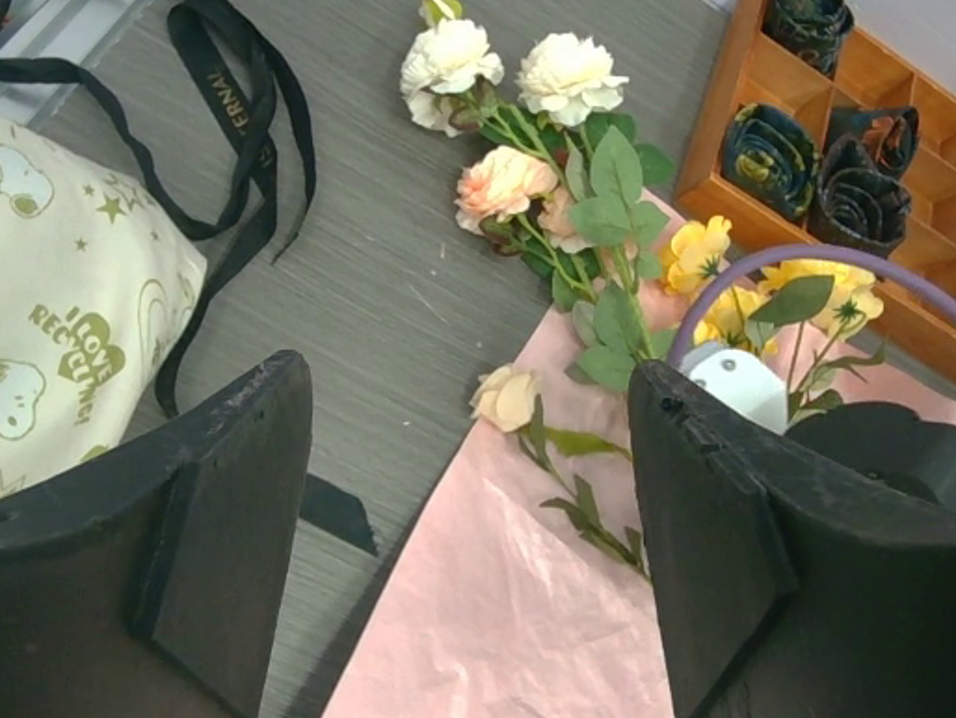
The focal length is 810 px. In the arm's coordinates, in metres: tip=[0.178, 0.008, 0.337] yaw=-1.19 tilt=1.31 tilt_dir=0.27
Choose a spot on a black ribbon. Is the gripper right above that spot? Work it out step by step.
Black ribbon: at (203, 17)
Where the gripper would land: (226, 546)
Error right in the image: about -0.057 m
Error up in the image: about 0.323 m
Image right, in the arm's axes = (cos(yaw), sin(yaw)) = (cos(-1.19), sin(-1.19)) = (0.372, -0.928)
Image up, in the arm's axes = (-sin(yaw), cos(yaw)) = (0.928, 0.372)
Move = error right * image right + error up * image up = -0.057 * (0.372, -0.928) + 0.323 * (0.928, 0.372) = (0.279, 0.173) m
Goal = tip + move = (0.178, 0.008) + (0.279, 0.173) = (0.457, 0.181) m
Distance to move = sqrt(0.279^2 + 0.173^2) = 0.328 m
Lined up (within 0.02 m)? 0.328 >= 0.02, so no
